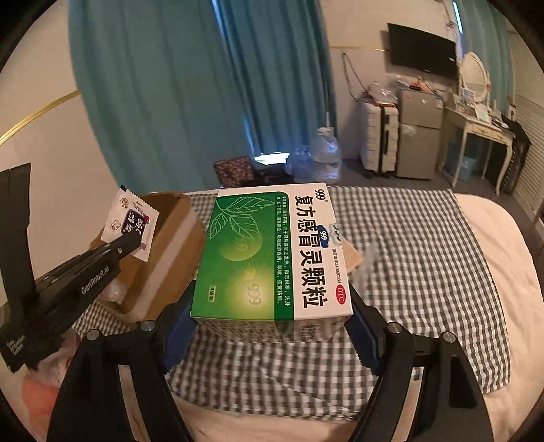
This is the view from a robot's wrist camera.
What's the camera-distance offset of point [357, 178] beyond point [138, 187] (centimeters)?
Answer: 74.8
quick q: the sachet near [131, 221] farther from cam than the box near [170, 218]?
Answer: no
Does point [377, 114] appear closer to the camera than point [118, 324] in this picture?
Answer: no
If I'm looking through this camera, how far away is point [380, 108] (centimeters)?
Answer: 118.7
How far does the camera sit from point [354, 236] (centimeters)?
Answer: 41.6
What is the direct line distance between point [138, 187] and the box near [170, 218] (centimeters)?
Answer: 71.8
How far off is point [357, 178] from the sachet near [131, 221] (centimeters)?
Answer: 170.6
